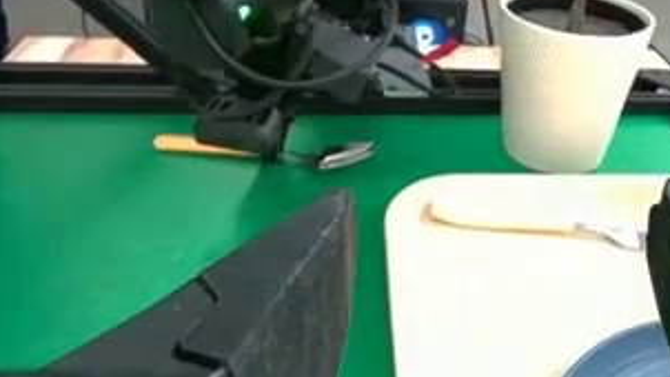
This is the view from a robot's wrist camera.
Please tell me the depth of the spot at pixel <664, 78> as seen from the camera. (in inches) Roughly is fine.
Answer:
28 inches.
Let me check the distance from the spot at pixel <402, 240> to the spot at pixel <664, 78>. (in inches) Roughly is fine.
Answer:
16 inches.
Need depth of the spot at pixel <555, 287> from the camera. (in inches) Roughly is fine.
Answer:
19 inches.
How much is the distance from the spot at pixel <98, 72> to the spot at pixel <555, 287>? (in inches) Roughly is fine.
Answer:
19 inches.
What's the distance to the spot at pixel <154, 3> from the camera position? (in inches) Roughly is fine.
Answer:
19 inches.
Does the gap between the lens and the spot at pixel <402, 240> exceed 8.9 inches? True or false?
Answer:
True.
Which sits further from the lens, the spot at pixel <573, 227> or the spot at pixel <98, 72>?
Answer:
The spot at pixel <98, 72>.
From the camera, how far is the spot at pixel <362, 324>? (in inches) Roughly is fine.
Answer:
18 inches.
